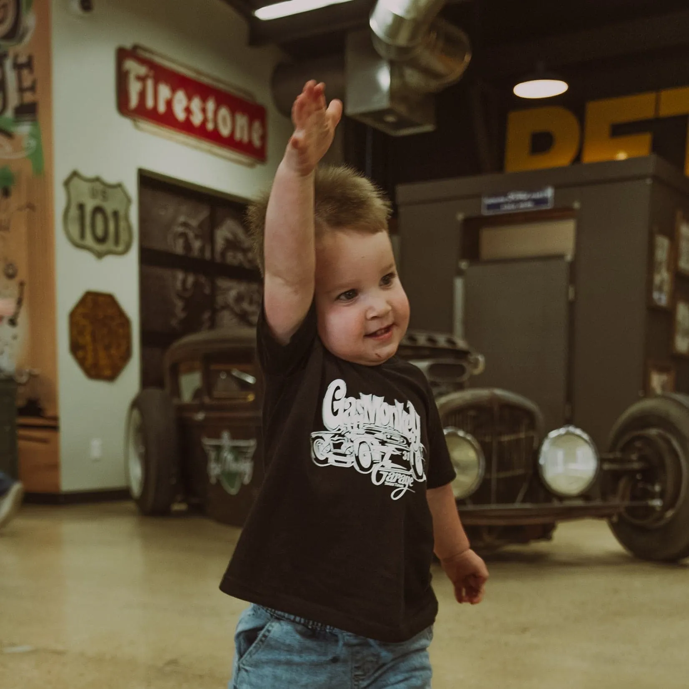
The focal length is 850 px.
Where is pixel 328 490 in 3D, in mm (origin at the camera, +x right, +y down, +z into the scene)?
(-23, 200, 1170)

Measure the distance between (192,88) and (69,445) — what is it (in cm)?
331

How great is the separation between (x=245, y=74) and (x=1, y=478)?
5.02 meters

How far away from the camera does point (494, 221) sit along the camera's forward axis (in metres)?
6.90

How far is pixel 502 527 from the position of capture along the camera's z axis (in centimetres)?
376

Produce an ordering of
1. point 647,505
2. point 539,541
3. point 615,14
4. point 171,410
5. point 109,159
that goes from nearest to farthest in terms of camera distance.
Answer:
point 647,505, point 539,541, point 171,410, point 109,159, point 615,14

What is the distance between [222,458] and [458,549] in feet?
12.6

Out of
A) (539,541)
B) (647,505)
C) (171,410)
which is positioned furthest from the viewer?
(171,410)

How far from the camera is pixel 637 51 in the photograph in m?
8.77

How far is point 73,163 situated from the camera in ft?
21.4

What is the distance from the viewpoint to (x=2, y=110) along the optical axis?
6.52 metres

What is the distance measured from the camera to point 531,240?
6727 mm

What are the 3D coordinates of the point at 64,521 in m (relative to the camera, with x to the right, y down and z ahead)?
(-1.77, 1.12, 5.39)

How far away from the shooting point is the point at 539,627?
8.87ft

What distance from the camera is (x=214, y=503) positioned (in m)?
5.25

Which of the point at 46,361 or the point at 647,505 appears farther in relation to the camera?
the point at 46,361

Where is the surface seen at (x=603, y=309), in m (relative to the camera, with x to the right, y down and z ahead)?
(1.88, -0.26, 6.19)

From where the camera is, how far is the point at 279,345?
1186 mm

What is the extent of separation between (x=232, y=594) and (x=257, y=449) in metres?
3.65

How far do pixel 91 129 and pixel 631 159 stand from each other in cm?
410

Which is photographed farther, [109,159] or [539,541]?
[109,159]

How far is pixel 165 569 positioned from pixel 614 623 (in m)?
1.88
